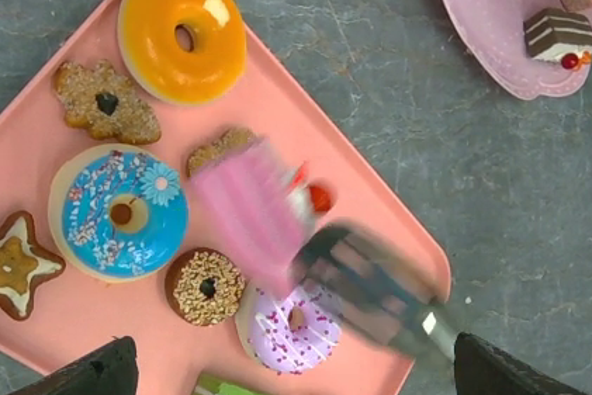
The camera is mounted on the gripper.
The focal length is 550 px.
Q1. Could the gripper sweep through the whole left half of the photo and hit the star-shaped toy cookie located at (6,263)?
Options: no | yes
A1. yes

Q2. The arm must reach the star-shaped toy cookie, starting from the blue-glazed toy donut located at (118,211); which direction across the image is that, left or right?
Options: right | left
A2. left

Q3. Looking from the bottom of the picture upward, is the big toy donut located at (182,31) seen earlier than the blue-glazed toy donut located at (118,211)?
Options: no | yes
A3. no

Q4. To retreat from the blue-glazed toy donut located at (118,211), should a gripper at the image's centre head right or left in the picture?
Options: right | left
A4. right

